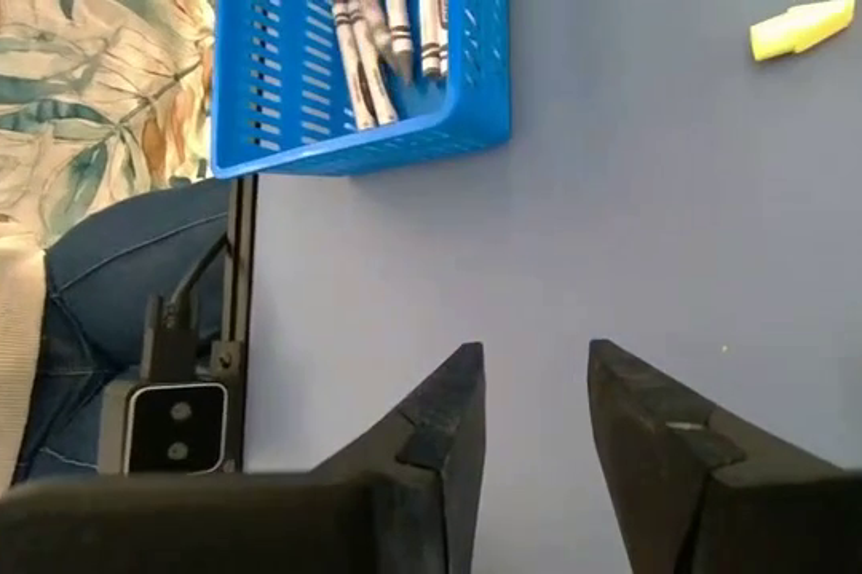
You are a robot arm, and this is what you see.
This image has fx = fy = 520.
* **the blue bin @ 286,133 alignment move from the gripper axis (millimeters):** left by 95, up by 39
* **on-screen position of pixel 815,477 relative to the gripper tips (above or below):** below
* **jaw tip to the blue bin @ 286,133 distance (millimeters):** 166
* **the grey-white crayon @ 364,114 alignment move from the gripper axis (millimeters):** left by 63, up by 46
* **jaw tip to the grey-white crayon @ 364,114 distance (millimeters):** 160
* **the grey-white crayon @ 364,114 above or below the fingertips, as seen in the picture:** above
